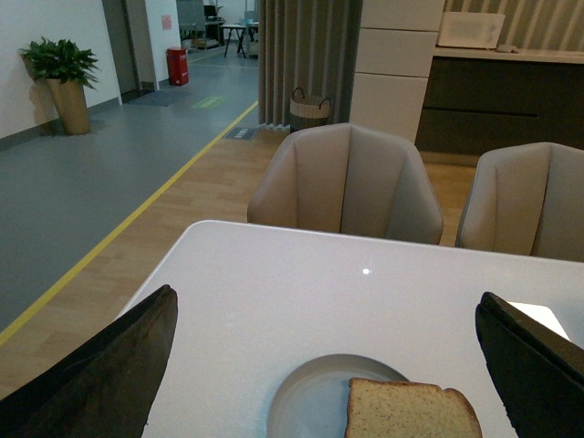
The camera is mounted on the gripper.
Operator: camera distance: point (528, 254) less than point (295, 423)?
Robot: No.
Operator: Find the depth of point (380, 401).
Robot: Maybe 42.1 centimeters.
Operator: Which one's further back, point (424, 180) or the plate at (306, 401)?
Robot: Point (424, 180) is more distant.
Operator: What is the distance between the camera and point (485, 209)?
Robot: Approximately 82.7 centimeters.
